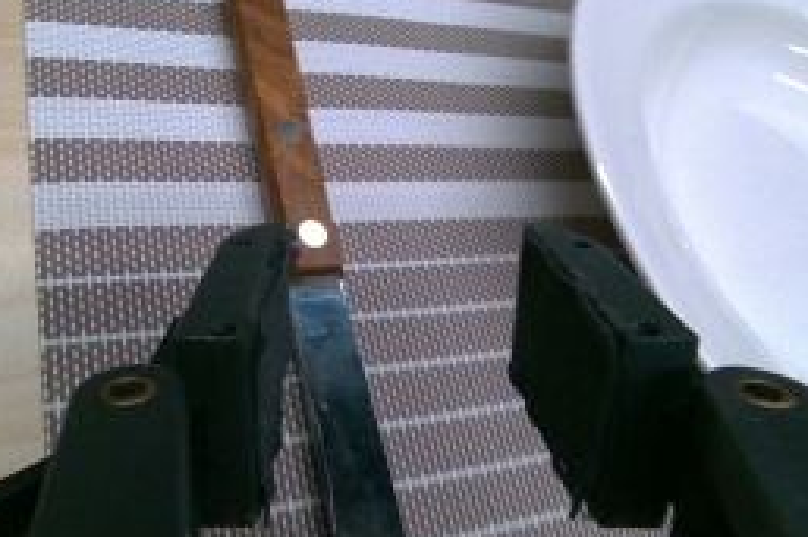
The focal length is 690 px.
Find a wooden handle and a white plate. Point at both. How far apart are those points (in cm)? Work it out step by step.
Wooden handle: at (271, 80), depth ~ 17.0 cm
White plate: at (800, 127), depth ~ 23.6 cm
Gap in the image plane ~ 17.6 cm
Depth gap = 23.6 - 17.0 = 6.6 cm
Distance = sqrt(gap in the image plane**2 + depth gap**2) = sqrt(17.6**2 + 6.6**2) = 18.8 cm
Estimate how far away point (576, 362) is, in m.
0.082
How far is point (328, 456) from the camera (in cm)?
13.8
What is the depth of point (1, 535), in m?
0.064
